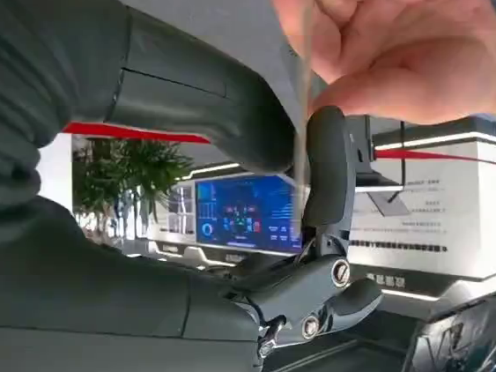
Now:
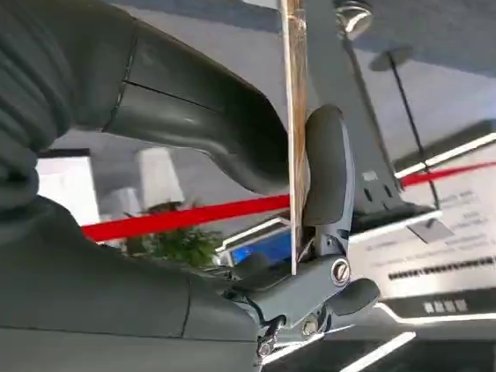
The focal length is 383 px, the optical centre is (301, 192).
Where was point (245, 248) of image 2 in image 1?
[211, 181]
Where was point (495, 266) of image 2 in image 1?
[440, 255]
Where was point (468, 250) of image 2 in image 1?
[420, 234]
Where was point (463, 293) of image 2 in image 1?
[405, 272]
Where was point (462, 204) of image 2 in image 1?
[427, 190]
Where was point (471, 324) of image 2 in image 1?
[404, 301]
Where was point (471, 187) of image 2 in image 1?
[440, 176]
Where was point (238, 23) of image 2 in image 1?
out of view
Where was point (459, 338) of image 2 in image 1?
[390, 311]
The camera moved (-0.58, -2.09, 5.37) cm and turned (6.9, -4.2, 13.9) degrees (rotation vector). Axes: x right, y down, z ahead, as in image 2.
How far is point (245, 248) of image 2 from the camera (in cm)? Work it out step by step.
Same point in image 1: (211, 181)
Lens distortion: small
Without the rotation = (211, 181) rotated by (-6.9, 4.2, -13.9) degrees = (245, 245)
Disparity in y = 245 − 248 = -3 px, too small to triangulate
Estimated depth ≈ 992.4 cm
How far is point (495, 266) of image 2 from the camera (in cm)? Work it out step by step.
Same point in image 1: (440, 255)
Lens distortion: small
Without the rotation = (440, 255) rotated by (-6.9, 4.2, -13.9) degrees = (494, 265)
Disparity in x = 494 − 495 = -1 px, too small to triangulate
Estimated depth ≈ 518.1 cm
